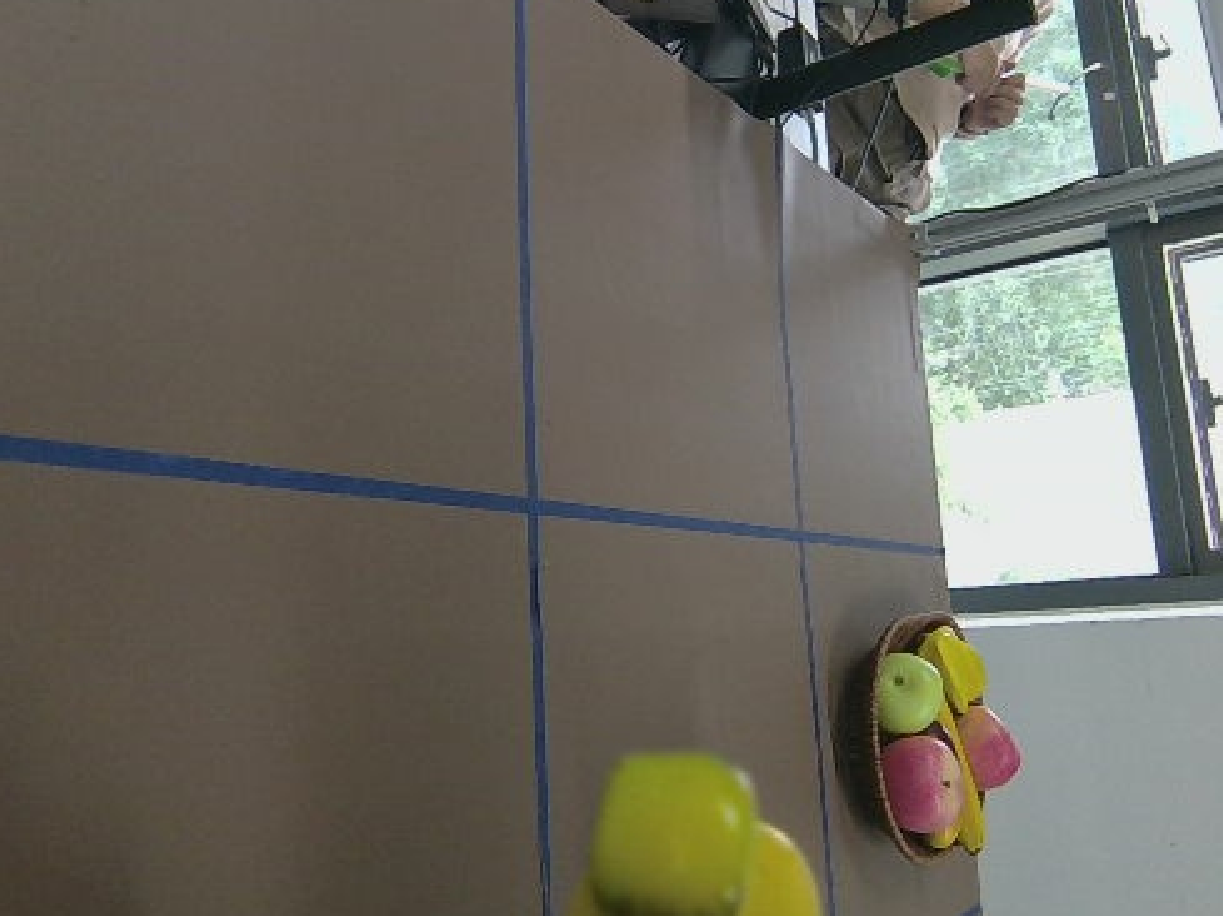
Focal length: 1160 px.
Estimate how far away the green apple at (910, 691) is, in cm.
108.8
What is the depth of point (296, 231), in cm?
60.6
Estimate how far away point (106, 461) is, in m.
0.497
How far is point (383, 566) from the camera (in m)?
0.622
